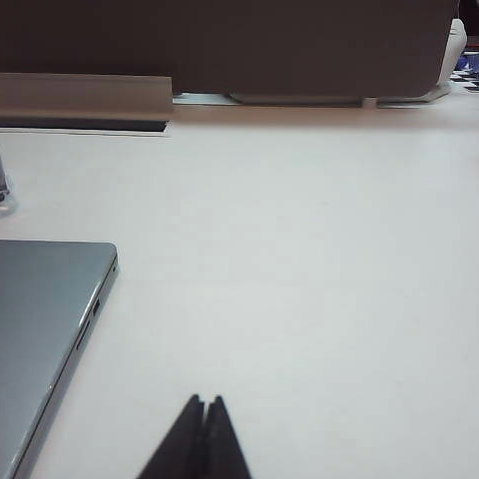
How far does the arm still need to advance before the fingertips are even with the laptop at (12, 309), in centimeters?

16.2 cm.

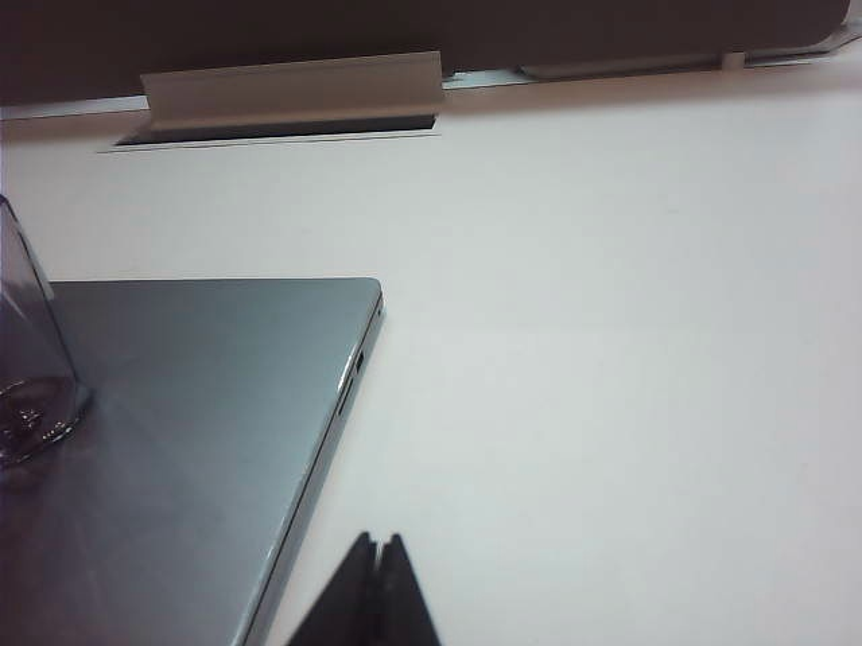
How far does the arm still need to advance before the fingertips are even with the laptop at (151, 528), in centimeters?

9.3 cm.

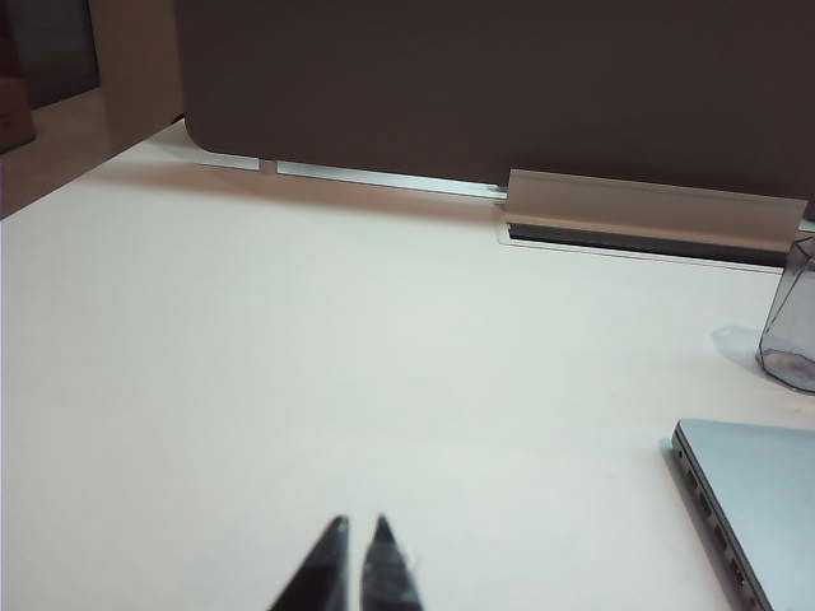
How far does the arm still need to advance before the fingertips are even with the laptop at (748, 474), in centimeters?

18.2 cm.

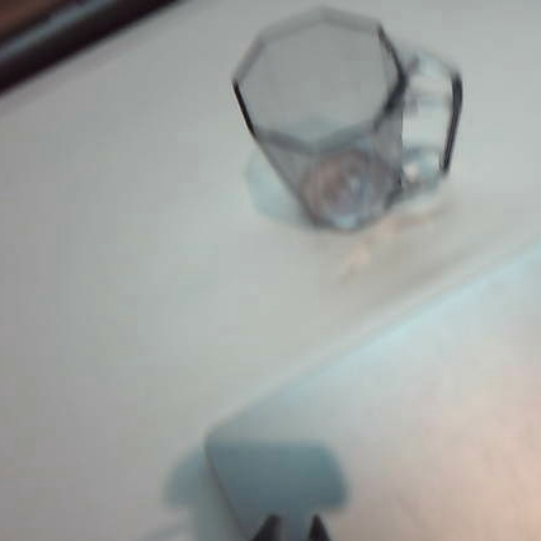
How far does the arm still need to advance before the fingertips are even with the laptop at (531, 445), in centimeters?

14.8 cm.

